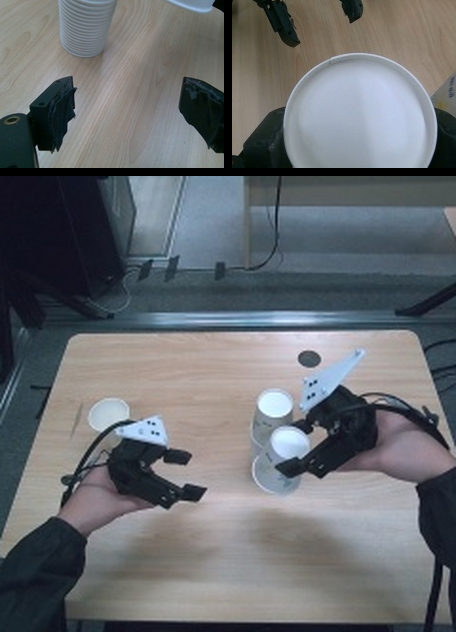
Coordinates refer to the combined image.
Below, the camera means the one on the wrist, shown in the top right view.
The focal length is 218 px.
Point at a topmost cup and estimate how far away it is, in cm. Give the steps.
Position in the image: (359, 135)
Endpoints: (284, 129), (436, 129)
Span in the image = 436 − 284 = 152 px
True span ≈ 5.4 cm
Depth = focal length × true span ÷ span in the image = 218 × 5.4 ÷ 152 = 7.7 cm
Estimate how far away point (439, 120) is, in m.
0.085
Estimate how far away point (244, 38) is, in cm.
38.2
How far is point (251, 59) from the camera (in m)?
0.362
